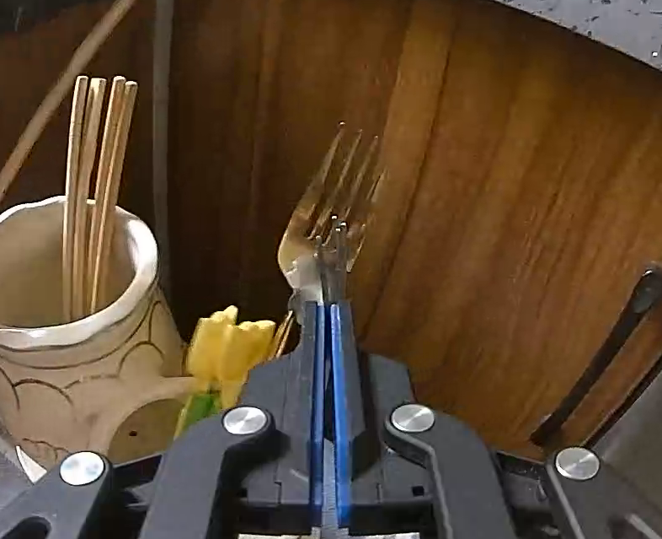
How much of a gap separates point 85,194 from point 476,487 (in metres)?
0.19

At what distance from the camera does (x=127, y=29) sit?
404 mm

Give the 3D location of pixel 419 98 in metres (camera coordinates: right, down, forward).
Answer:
(0.053, -0.099, 0.288)

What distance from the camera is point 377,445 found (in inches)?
3.19

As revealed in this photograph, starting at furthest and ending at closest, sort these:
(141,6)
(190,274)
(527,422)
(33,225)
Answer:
(190,274) → (141,6) → (527,422) → (33,225)

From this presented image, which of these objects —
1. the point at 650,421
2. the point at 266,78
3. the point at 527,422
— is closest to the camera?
the point at 650,421

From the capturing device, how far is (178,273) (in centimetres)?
60.0

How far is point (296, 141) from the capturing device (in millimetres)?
374

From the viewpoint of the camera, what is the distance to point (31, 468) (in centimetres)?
23.0

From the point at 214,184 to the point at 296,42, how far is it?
0.18 m

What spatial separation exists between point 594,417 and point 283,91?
0.31 metres

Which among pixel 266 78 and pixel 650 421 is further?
pixel 266 78

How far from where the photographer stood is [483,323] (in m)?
0.33

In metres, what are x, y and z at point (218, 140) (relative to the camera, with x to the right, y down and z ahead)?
(-0.099, -0.112, 0.438)

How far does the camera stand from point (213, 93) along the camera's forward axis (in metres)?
0.42

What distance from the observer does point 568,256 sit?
267mm

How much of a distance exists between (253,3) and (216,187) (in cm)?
18.1

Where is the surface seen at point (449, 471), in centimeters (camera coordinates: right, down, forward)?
(1.7, 3.0, 7.0)

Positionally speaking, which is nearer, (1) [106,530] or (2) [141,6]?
(1) [106,530]

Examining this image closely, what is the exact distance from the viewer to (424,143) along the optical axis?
30.0 centimetres

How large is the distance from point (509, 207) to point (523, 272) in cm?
4.1

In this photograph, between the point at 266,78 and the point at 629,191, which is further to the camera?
the point at 266,78

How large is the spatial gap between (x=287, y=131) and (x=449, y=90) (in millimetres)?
142
